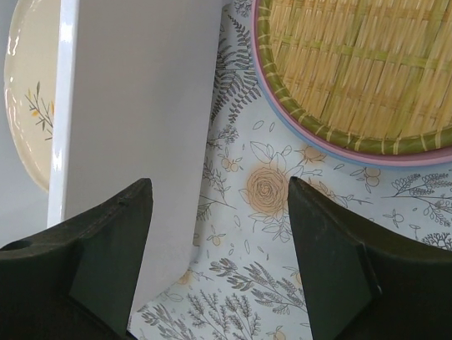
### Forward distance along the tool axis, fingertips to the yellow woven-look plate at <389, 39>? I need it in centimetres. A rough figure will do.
10 cm.

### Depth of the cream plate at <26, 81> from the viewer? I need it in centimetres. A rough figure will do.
33 cm.

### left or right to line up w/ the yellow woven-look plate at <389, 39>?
Right.

